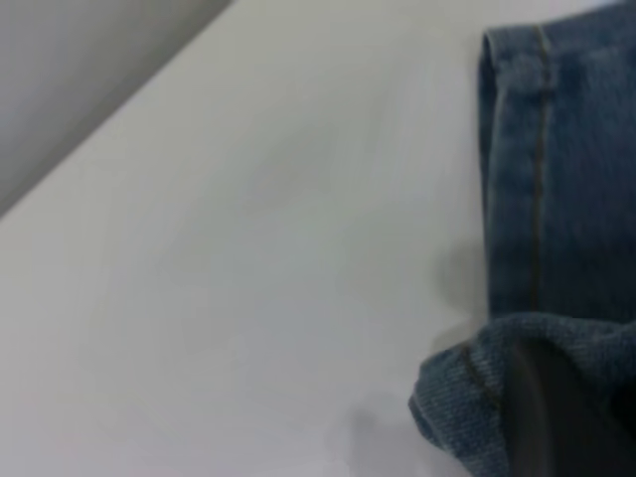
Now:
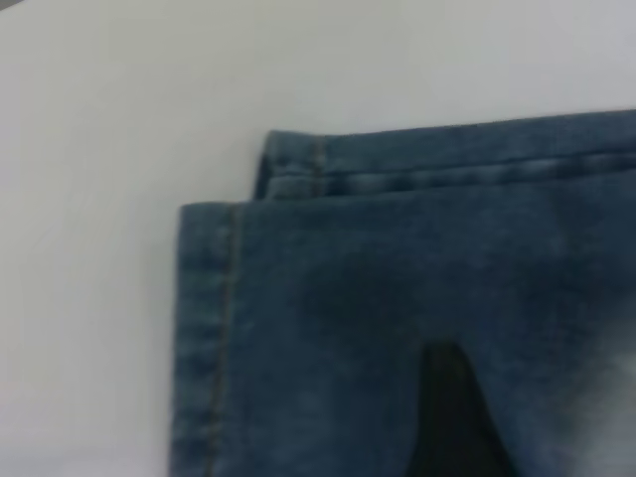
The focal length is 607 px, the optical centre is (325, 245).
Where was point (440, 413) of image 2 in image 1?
on the gripper
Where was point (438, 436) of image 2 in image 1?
on the gripper
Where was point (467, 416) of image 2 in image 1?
on the gripper
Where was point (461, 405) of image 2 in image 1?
on the gripper
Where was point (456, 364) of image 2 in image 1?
on the gripper
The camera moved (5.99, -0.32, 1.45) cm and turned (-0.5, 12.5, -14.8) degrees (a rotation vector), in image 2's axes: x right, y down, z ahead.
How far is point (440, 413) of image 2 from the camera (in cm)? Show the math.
Same point in image 1: it moves with the camera, so can't triangulate
Depth by eye ≈ 9.6 cm
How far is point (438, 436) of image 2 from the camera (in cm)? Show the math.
Same point in image 1: it moves with the camera, so can't triangulate
Depth by eye ≈ 9.0 cm
